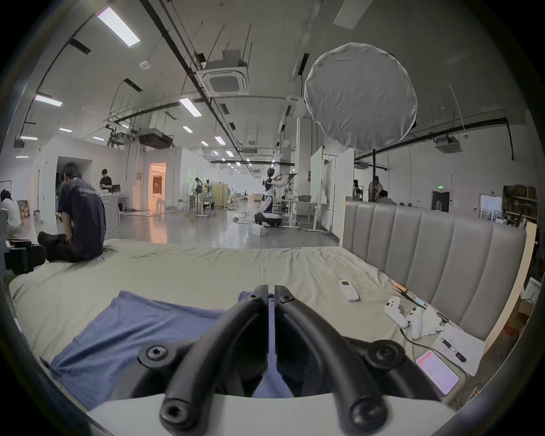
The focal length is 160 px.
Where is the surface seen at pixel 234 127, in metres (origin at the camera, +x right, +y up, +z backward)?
(-1.890, 4.483, -7.002)

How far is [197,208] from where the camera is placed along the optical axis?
590.0 cm

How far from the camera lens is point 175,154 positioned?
6.075 meters

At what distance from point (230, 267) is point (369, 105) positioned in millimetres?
1349

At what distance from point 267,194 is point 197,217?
8.958 ft

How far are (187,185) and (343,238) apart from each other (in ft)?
23.812

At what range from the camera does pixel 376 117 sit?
834mm

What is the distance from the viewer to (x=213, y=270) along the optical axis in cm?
71.8

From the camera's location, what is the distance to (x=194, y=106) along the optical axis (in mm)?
3557

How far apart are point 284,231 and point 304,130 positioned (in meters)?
4.385

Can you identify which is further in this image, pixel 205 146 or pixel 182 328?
pixel 205 146

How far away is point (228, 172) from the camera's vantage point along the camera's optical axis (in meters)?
7.129

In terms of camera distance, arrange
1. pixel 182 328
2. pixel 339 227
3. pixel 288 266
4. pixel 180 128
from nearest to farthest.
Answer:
pixel 182 328 → pixel 288 266 → pixel 339 227 → pixel 180 128

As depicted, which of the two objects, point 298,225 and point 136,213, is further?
point 136,213

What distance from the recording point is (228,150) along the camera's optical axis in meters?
7.334

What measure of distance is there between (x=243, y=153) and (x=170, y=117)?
398.5cm

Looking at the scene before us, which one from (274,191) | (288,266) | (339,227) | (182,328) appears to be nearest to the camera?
(182,328)

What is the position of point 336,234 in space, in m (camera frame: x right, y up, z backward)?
(1.376, -0.337, -3.280)

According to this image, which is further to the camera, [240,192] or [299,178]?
[240,192]

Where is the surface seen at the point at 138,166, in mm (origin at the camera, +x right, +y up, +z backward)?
(-6188, 2381, -5508)

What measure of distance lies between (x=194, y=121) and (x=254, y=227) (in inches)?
241.01

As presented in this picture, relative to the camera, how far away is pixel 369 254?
2.595 feet

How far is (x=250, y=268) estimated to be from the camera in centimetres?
77.8
